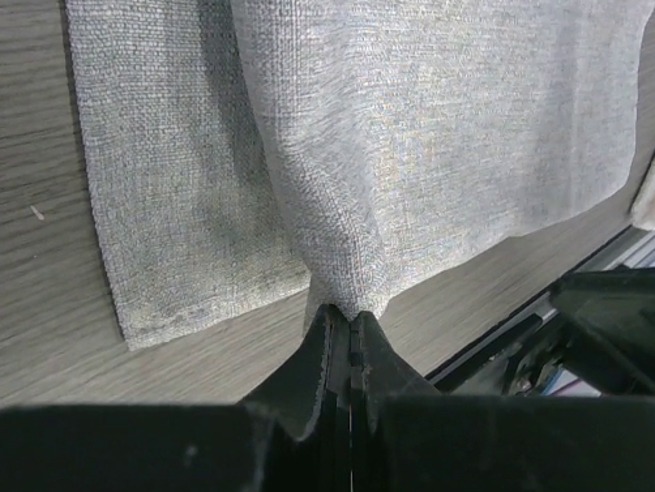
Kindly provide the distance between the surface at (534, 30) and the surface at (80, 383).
20.5 centimetres.
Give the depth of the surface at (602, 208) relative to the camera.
37.3 centimetres.
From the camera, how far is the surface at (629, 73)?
27.3 centimetres.
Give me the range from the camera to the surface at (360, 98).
15.7 centimetres.
